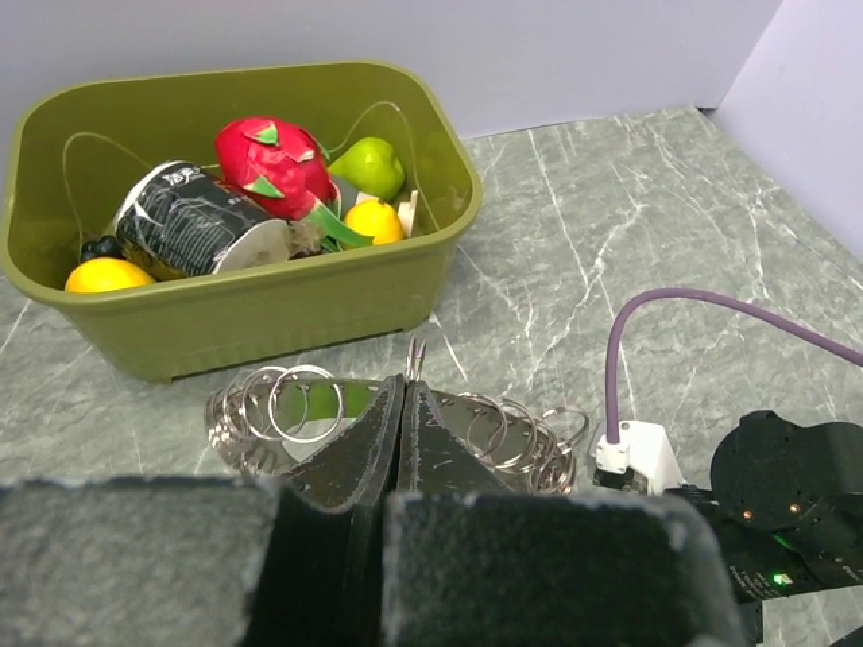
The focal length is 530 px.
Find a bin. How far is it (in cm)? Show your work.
Position in the image: (85, 142)
Opposite edges: (227, 72), (252, 360)
Apparent size = sqrt((252 - 227)^2 + (360 - 72)^2) = 289 px
True size: about 29.4 cm
Depth = focal length * true size / apparent size = 530 * 29.4 / 289 = 53.9 cm
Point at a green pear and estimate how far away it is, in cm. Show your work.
Position in the image: (370, 165)
Opposite edges: (348, 151), (402, 183)
Apparent size = sqrt((402 - 348)^2 + (183 - 151)^2) = 63 px
True size: about 7.2 cm
Depth = focal length * true size / apparent size = 530 * 7.2 / 63 = 60.6 cm
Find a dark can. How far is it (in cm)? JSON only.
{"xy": [184, 225], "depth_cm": 41.5}
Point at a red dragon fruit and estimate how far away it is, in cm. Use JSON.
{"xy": [271, 158], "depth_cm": 48.0}
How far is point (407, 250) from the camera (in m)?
0.425
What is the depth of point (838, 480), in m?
0.236
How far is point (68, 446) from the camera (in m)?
0.471
